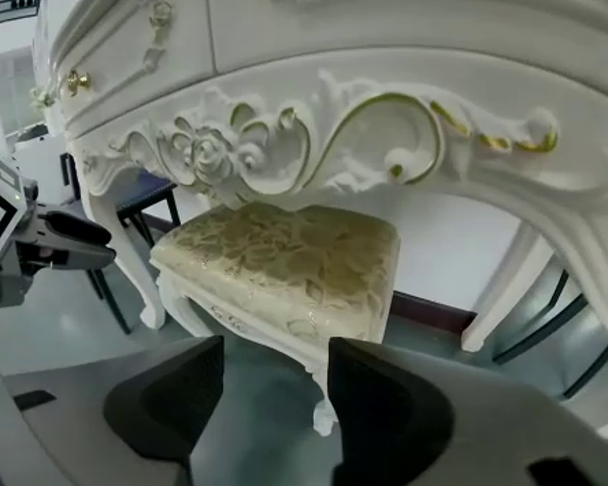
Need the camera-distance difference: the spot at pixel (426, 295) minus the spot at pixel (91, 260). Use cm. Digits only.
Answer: 36.4
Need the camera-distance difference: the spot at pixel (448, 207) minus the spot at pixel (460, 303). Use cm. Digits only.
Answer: -9.8
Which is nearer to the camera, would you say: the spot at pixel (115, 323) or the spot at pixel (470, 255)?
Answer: spot at pixel (470, 255)
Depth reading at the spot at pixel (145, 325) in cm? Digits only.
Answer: 52.6
